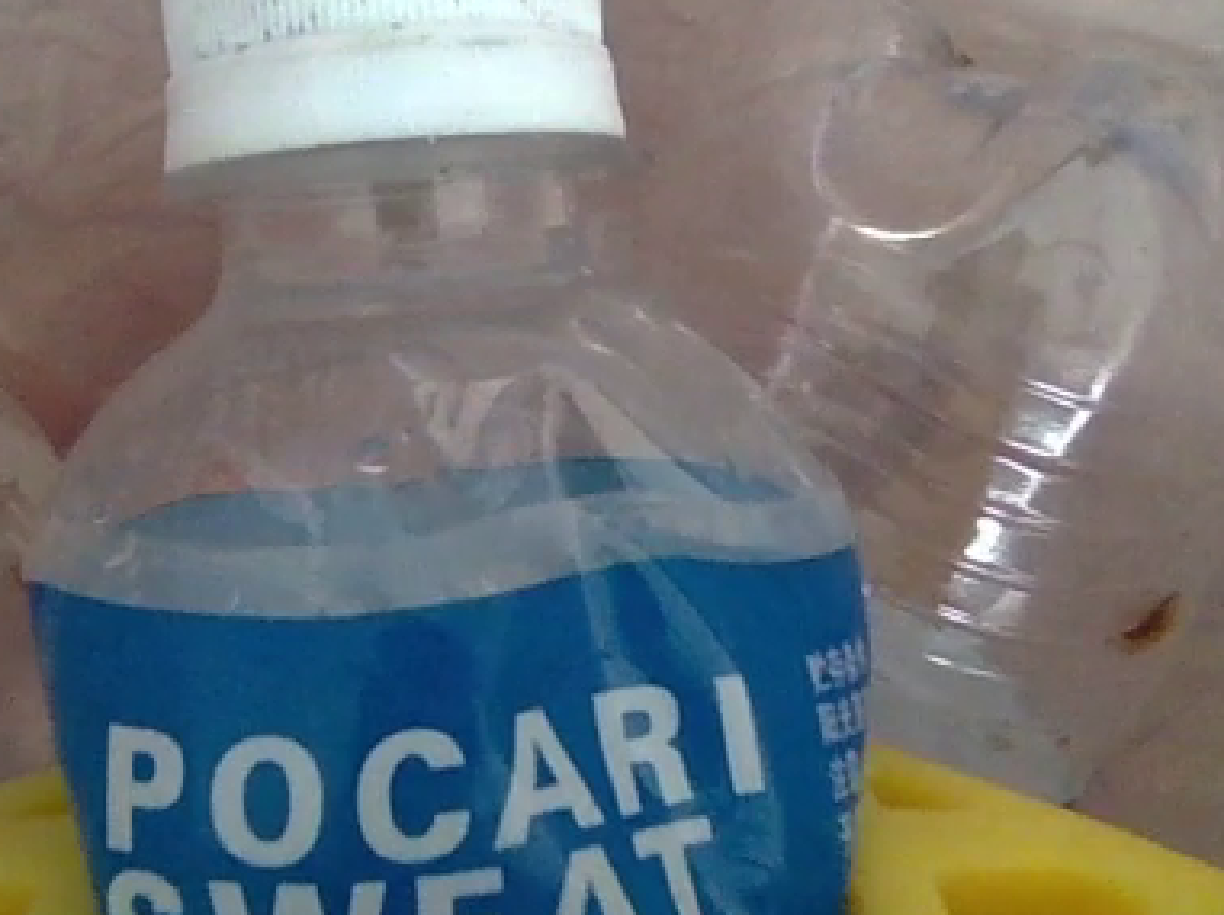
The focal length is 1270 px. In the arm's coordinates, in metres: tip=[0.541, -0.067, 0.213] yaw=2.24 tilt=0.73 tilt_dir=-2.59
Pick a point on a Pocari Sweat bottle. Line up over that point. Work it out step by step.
Pocari Sweat bottle: pixel (451, 589)
Going straight down, the gripper lands at: (473, 816)
Gap right in the image ≈ -0.005 m
Gap up in the image ≈ 0.013 m
Image right, in the arm's axes = (cos(yaw), sin(yaw)) = (cos(2.24), sin(2.24)) = (-0.620, 0.784)
Image up, in the arm's axes = (-sin(yaw), cos(yaw)) = (-0.784, -0.620)
Move = gap right · image right + gap up · image up = -0.005 · (-0.620, 0.784) + 0.013 · (-0.784, -0.620) = (-0.007, -0.012) m
Goal = tip + move = (0.541, -0.067) + (-0.007, -0.012) = (0.534, -0.079) m
Length of the move = √((-0.007)² + (-0.012)²) = 0.014 m
Already lined up (within 0.02 m)? 0.014 < 0.02, so yes
